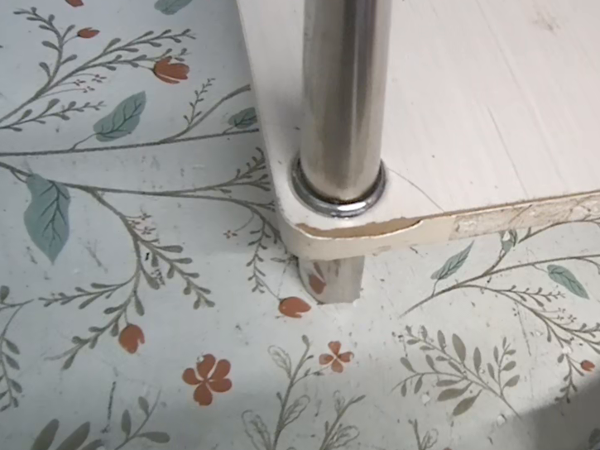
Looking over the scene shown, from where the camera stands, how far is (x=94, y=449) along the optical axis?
0.208 metres

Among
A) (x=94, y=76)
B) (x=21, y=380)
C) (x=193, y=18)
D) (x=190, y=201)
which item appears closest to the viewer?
(x=21, y=380)

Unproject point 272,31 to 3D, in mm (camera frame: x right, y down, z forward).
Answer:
(-7, -66, 224)

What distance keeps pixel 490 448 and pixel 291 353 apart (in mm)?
84

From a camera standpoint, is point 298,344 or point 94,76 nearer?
point 298,344

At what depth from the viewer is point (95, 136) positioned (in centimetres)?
28.0

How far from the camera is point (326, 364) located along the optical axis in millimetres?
220

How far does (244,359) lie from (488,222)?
103 millimetres

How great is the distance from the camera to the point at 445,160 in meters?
0.192

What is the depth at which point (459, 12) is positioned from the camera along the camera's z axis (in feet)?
0.778

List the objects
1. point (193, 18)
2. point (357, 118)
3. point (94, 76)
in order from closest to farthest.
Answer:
point (357, 118), point (94, 76), point (193, 18)

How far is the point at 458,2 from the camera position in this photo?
0.790ft

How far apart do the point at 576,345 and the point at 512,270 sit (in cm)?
4.3

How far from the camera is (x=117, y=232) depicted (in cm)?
25.3

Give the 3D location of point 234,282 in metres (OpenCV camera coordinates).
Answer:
(-0.023, 0.022, 0.241)

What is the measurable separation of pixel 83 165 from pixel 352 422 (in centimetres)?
15.2

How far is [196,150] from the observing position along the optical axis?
278 millimetres

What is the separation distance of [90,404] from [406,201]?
0.125m

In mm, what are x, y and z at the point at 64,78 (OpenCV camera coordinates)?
(-98, -60, 298)

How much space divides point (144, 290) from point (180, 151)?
0.216 feet

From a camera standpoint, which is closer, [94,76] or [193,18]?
[94,76]

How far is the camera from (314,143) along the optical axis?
0.166 m

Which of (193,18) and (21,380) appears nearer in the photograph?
(21,380)
